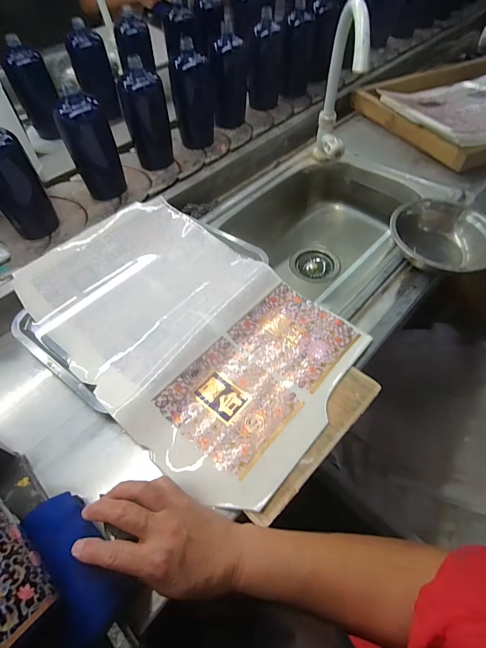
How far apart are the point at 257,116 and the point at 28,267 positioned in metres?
0.65

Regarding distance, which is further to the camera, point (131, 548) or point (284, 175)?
point (284, 175)

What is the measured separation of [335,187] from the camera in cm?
78.8

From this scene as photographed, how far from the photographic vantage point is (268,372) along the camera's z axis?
465 mm

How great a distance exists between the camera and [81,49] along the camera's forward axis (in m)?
0.78

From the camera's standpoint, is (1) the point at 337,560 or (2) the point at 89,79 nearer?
(1) the point at 337,560

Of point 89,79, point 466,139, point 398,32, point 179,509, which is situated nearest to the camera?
point 179,509

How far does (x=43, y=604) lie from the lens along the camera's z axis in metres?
0.27

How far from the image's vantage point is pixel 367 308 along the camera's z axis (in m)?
0.53

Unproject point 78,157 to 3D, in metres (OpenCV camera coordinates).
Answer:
(-0.295, -0.298, 0.627)

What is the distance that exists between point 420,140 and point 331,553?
850mm

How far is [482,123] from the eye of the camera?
2.488 ft

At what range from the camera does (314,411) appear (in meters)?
0.43

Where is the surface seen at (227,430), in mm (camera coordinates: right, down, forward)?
(-18, 127, 420)

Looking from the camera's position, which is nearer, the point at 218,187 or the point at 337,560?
the point at 337,560

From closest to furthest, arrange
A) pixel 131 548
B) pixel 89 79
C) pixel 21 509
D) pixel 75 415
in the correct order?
pixel 131 548 < pixel 21 509 < pixel 75 415 < pixel 89 79

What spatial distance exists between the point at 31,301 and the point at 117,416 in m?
0.25

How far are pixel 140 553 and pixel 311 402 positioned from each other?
24.2 centimetres

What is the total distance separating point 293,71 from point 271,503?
1.00 m

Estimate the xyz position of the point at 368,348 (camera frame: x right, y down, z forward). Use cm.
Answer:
(17.3, 3.3, 48.3)

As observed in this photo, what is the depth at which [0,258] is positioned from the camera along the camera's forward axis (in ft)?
1.97

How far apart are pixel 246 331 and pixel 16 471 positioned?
323mm

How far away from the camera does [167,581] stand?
0.952 ft
